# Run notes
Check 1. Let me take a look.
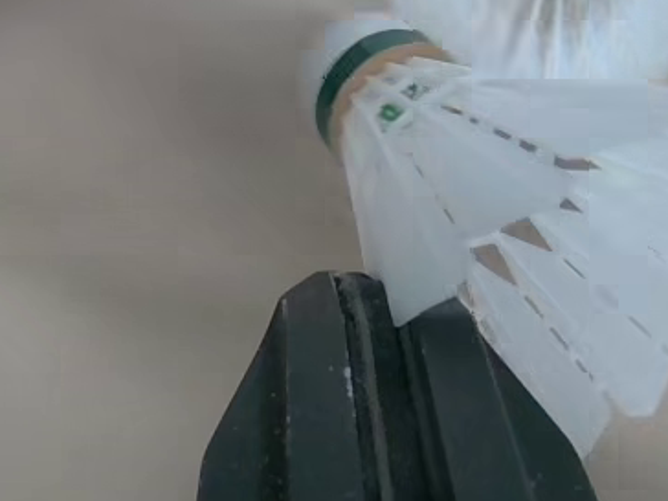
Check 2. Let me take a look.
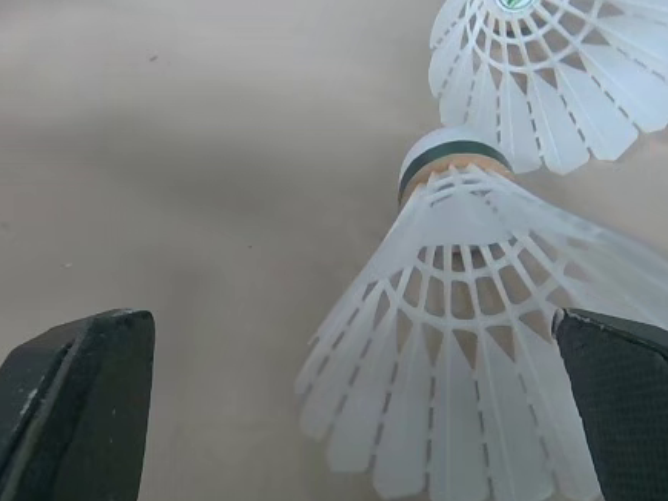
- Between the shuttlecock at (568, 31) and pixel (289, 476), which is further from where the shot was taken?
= shuttlecock at (568, 31)
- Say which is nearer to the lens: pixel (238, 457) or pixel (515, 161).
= pixel (238, 457)
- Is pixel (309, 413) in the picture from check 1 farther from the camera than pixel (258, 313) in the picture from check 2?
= no
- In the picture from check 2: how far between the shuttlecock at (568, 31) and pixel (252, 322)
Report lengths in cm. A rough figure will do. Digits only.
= 12
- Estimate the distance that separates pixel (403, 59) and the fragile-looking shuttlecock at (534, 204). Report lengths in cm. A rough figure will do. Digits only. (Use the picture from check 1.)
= 4
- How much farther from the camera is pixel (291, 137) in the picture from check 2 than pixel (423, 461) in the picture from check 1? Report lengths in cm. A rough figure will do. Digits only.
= 11
